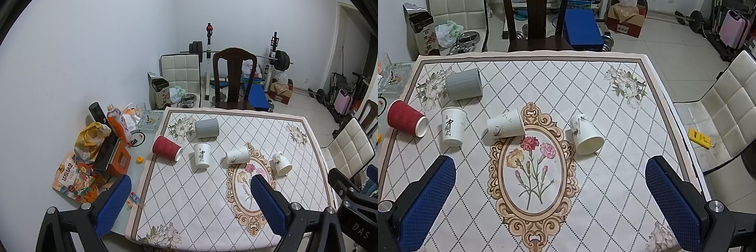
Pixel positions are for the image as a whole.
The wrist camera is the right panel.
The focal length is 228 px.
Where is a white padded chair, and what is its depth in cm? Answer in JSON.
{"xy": [740, 106], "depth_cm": 83.8}
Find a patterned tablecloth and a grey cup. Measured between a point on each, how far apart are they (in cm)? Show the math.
Patterned tablecloth: at (589, 210), depth ≈ 47.0 cm
Grey cup: at (465, 83), depth ≈ 61.8 cm
Gap across the image ≈ 44.6 cm
Depth gap = 61.8 − 47.0 = 14.8 cm
Total distance = √(gap across the image² + depth gap²) = √(44.6² + 14.8²) = 47.0 cm
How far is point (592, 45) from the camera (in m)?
1.760
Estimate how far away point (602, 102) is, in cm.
69.5
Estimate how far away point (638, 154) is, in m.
0.574
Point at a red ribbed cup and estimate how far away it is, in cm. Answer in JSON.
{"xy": [406, 117], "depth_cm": 52.6}
